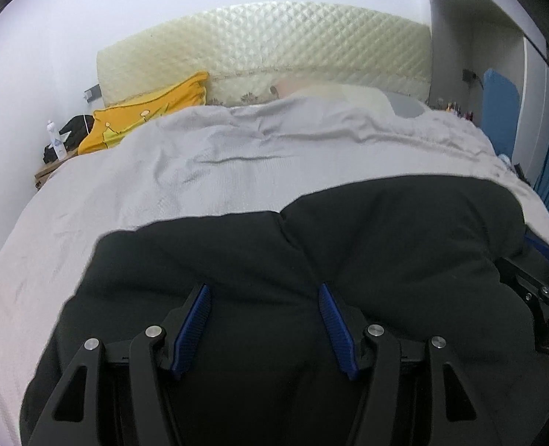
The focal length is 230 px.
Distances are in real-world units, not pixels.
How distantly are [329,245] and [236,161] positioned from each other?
0.364 metres

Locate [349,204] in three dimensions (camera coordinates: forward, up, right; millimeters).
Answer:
(148, 13, 51)

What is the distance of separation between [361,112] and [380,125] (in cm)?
6.3

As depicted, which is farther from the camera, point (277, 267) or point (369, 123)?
point (369, 123)

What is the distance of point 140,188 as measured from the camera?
39.9 centimetres

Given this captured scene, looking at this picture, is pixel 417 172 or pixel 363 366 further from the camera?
pixel 417 172

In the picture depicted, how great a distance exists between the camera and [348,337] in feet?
0.257

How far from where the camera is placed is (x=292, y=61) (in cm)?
82.2

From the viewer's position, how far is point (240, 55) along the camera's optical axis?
79.4cm

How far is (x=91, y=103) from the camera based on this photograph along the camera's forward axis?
88.2cm

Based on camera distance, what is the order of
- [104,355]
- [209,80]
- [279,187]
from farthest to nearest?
[209,80] → [279,187] → [104,355]

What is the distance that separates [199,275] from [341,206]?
0.101 meters

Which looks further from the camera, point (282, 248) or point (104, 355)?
point (282, 248)

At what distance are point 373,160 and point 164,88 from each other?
95.7 cm

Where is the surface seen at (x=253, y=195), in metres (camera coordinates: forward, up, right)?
(0.387, 0.048, -0.036)

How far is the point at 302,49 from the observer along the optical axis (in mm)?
785

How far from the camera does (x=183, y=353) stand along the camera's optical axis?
74 millimetres

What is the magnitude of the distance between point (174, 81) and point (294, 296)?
109.2cm

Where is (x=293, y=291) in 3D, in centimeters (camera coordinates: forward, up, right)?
(12.6, -3.9, 1.1)

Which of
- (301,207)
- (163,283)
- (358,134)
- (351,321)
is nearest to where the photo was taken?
(351,321)

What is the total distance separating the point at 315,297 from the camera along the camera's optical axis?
12.5 centimetres

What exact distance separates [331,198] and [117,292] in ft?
0.525

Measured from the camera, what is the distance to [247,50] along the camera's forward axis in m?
0.782
